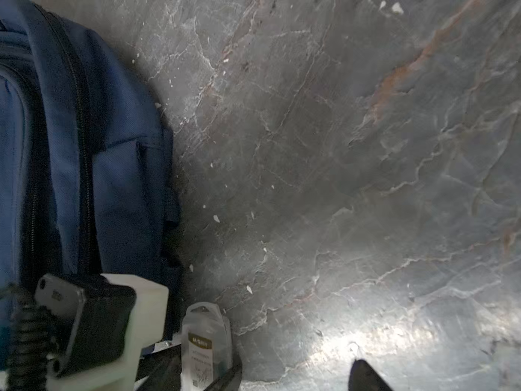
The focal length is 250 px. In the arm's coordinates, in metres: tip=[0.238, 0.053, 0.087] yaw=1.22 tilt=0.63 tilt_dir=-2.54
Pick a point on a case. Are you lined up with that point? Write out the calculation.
Case: at (203, 336)
Where the gripper would land, going straight down: (325, 296)
Gap right in the picture ≈ -0.095 m
Gap up in the picture ≈ -0.045 m
Picture right, in the arm's axes = (cos(yaw), sin(yaw)) = (cos(1.22), sin(1.22)) = (0.344, 0.939)
Picture up, in the arm's axes = (-sin(yaw), cos(yaw)) = (-0.939, 0.344)
Move = gap right × picture right + gap up × picture up = -0.095 × (0.344, 0.939) + (-0.045) × (-0.939, 0.344) = (0.010, -0.105) m
Goal = tip + move = (0.238, 0.053) + (0.010, -0.105) = (0.248, -0.052) m
Length of the move = √(0.010² + (-0.105)²) = 0.105 m
Lined up (within 0.02 m)? 0.105 ≥ 0.02, so no
